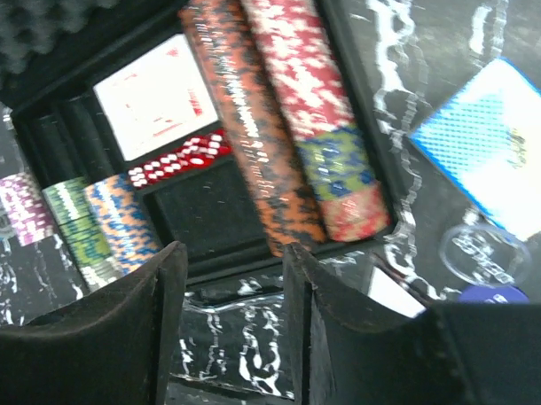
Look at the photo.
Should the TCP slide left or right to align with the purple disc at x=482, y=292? right
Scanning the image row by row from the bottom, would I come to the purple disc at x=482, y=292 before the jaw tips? yes
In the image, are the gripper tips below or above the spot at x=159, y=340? above
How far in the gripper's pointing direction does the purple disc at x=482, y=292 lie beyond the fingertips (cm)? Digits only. 3.9
